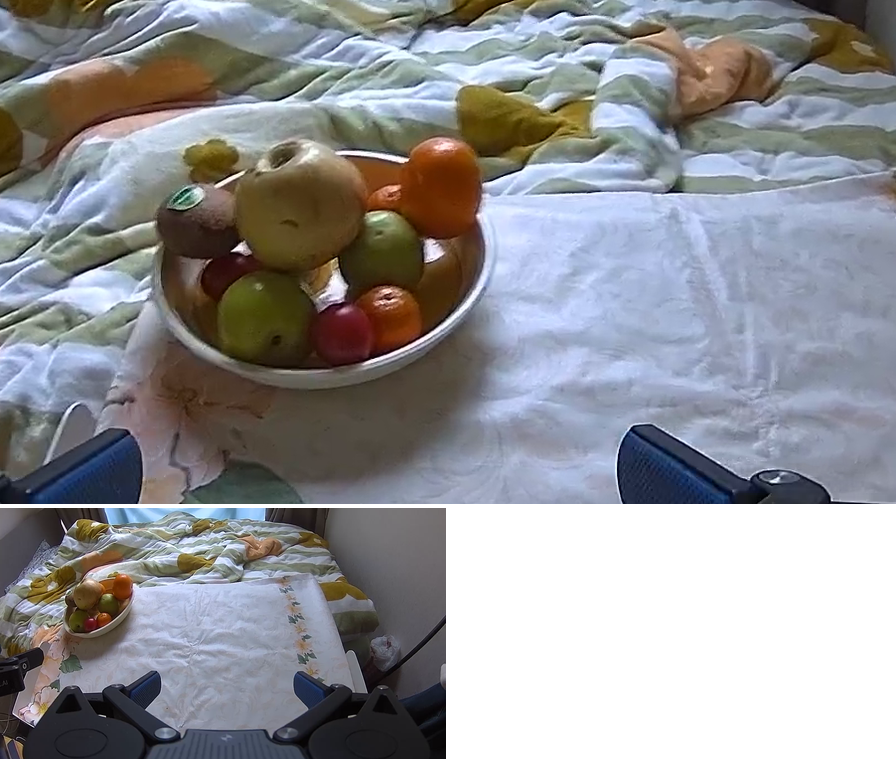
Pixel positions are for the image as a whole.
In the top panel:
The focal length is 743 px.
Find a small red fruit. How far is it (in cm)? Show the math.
Location: (341, 332)
Edges: (333, 305), (348, 365)
Apparent size = √((348 - 333)² + (365 - 305)²) = 62 px
Actual size ≈ 3.0 cm
Distance from the camera = focal length · actual size / apparent size = 743 · 3.0 / 62 = 36.0 cm
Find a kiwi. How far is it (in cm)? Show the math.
Location: (197, 222)
Edges: (189, 184), (203, 260)
Apparent size = √((203 - 189)² + (260 - 184)²) = 77 px
Actual size ≈ 4.3 cm
Distance from the camera = focal length · actual size / apparent size = 743 · 4.3 / 77 = 41.5 cm
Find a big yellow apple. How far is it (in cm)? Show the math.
Location: (300, 217)
Edges: (250, 250), (351, 159)
Apparent size = √((351 - 250)² + (250 - 159)²) = 136 px
Actual size ≈ 6.9 cm
Distance from the camera = focal length · actual size / apparent size = 743 · 6.9 / 136 = 37.7 cm
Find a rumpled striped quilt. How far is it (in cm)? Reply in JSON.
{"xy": [62, 178], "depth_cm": 86.6}
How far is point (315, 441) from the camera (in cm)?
36.2
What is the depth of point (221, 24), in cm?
96.5
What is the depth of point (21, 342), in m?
0.677
